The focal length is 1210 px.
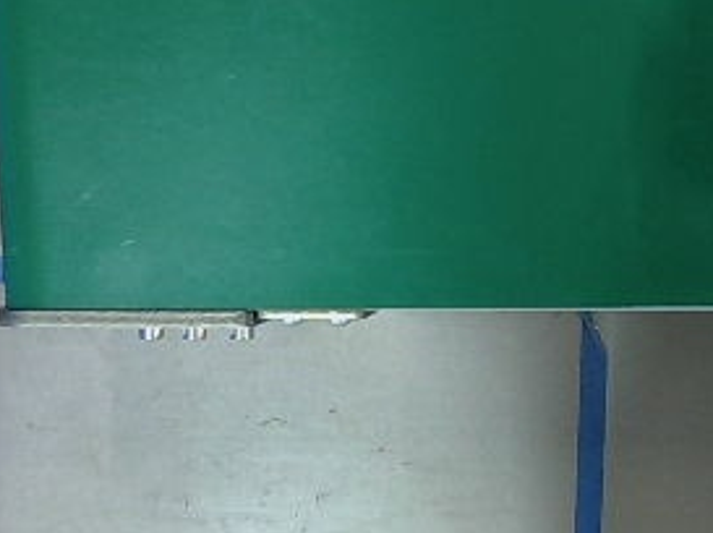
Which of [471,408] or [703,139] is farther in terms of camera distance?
[471,408]

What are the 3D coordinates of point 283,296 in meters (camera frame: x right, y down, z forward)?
(-0.022, 0.010, 0.381)

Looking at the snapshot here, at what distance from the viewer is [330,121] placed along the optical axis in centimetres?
37.9

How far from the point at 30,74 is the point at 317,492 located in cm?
17.6

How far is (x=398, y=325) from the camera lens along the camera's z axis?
448mm

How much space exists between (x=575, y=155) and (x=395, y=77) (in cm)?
5.9

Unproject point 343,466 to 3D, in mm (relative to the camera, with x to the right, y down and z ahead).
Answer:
(-5, 75, 454)

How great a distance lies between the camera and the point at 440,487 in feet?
1.47

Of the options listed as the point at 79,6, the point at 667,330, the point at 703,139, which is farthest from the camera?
the point at 667,330

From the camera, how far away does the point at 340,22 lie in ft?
1.24

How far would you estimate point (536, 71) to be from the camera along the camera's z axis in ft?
1.21

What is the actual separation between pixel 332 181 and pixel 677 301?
11.2cm

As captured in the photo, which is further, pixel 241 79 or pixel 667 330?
pixel 667 330

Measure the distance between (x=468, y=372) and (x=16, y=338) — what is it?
0.17m

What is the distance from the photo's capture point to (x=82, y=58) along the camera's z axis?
388mm

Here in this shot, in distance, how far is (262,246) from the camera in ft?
1.25

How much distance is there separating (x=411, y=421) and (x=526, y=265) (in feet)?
0.34

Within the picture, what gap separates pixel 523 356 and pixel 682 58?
0.424ft

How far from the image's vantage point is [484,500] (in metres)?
0.45

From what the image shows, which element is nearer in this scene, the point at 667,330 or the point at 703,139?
the point at 703,139

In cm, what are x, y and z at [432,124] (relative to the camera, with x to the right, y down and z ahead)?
(2.3, -4.3, 37.4)

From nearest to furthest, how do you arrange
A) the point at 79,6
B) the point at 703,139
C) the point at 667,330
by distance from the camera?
the point at 703,139, the point at 79,6, the point at 667,330

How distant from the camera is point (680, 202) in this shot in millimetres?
364
